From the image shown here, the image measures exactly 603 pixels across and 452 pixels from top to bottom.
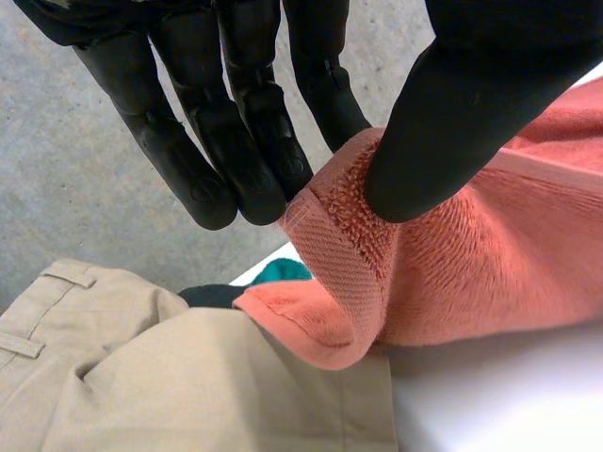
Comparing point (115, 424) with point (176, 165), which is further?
point (115, 424)

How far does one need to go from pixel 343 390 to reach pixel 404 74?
0.592 m

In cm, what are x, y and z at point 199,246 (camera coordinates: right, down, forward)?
(-17.6, 2.9, 63.1)

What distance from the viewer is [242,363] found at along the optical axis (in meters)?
0.232

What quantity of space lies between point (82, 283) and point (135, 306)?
9.2cm

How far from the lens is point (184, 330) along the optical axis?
0.829 ft

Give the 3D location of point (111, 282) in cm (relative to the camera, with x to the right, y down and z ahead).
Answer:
(-19.4, 5.5, 37.4)

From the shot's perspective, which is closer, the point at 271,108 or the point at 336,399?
the point at 271,108

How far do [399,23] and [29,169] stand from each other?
631 mm

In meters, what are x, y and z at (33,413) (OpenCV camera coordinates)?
(-0.168, 0.116, 0.230)

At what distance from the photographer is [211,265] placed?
644mm

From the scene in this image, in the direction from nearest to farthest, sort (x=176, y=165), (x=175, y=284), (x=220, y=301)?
1. (x=176, y=165)
2. (x=220, y=301)
3. (x=175, y=284)

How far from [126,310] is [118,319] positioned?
10 mm

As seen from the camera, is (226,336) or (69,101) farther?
(69,101)

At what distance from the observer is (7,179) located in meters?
0.521

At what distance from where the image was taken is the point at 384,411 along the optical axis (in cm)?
21.8

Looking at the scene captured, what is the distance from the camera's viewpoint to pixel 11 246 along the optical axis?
21.50 inches

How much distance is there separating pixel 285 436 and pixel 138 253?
487 millimetres

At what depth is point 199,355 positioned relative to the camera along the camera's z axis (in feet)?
0.775

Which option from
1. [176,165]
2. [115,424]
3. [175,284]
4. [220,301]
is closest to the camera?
[176,165]

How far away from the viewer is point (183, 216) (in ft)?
2.006

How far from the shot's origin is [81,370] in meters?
0.230

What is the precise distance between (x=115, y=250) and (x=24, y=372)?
1.012 ft
